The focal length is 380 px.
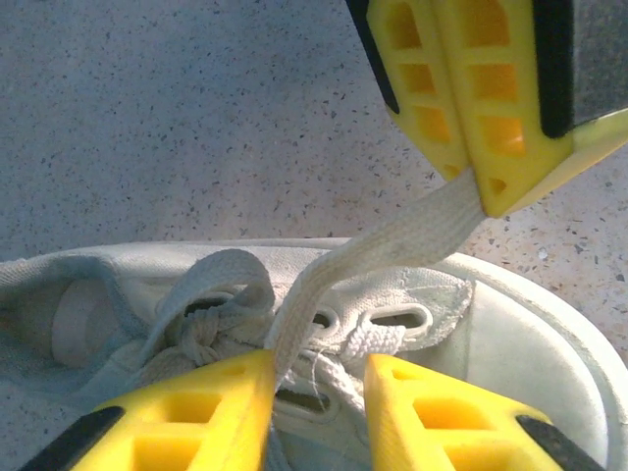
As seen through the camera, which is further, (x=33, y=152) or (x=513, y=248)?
(x=33, y=152)

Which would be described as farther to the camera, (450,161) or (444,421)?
(450,161)

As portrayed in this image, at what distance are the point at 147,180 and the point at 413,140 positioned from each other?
7.58 inches

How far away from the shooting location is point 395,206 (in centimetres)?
18.8

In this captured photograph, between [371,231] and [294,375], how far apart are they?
0.177ft

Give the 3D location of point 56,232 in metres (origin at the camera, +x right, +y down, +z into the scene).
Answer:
(-0.173, -0.002, 0.254)

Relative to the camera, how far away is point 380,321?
126 mm

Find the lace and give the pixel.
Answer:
(393, 244)

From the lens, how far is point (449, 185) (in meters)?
0.090

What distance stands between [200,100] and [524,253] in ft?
0.679

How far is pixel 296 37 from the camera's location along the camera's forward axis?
0.775 ft

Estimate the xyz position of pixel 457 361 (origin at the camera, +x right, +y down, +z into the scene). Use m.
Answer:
(0.044, 0.039, 0.116)

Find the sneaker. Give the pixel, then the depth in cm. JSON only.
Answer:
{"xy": [510, 334], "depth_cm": 11.5}

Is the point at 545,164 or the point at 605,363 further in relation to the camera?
the point at 605,363

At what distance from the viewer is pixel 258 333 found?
0.114 m

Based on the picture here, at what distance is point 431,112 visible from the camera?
0.096 metres

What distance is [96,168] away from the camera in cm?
25.9

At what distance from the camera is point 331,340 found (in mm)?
118

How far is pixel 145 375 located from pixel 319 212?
11.7 centimetres
